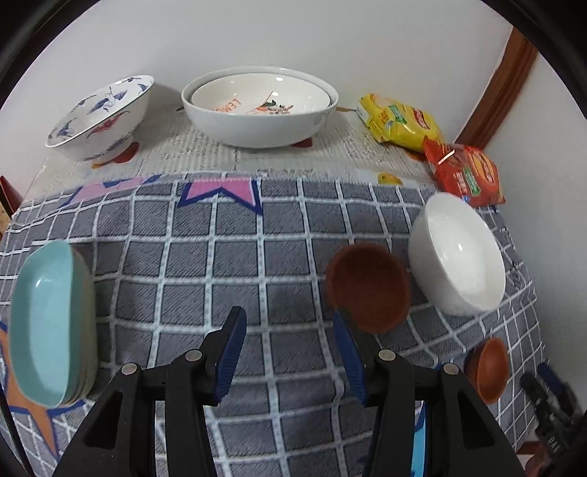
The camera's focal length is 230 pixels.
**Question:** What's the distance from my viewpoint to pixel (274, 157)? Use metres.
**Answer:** 0.243 meters.

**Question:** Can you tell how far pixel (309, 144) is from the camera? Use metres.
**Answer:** 0.273 meters.

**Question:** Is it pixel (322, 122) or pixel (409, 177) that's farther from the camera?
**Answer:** Pixel (409, 177).

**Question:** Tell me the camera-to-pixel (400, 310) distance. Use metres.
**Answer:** 0.153 meters.

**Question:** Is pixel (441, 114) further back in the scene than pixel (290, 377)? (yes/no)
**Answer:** Yes.

